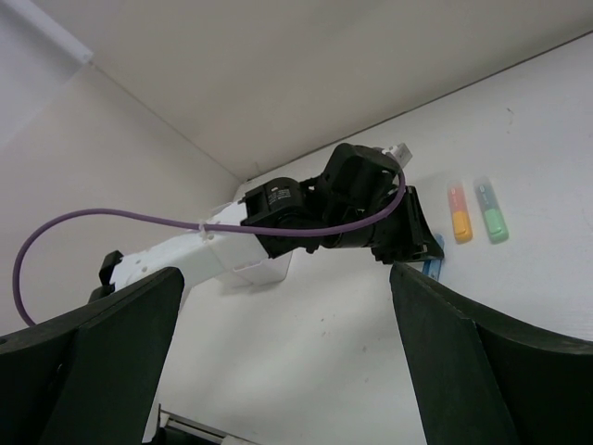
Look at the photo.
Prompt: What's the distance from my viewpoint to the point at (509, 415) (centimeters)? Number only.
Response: 6.6

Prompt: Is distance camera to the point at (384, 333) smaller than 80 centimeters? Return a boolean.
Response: True

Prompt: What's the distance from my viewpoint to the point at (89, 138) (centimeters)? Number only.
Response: 96.1

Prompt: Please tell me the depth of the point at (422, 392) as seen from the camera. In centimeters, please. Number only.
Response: 11.2

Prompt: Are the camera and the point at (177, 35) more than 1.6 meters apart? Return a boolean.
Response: False

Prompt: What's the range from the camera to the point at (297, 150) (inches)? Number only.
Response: 41.8

